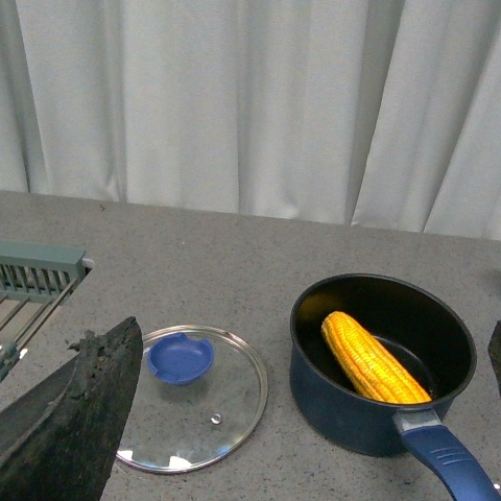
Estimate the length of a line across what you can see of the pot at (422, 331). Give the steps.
True span: about 15.4 cm
Edge pixels: (298, 408), (470, 378)
Apparent span = sqrt((470 - 298)^2 + (408 - 378)^2) = 175 px
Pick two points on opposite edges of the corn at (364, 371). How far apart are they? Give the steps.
True span: about 4.5 cm
Edge pixels: (353, 383), (386, 350)
Apparent span = sqrt((386 - 353)^2 + (383 - 350)^2) = 47 px
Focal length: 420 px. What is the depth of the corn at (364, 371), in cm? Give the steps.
Depth = focal length * true span / apparent span = 420 * 4.5 / 47 = 40.2 cm
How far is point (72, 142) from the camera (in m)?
0.69
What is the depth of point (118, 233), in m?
0.66
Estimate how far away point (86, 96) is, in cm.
64.9
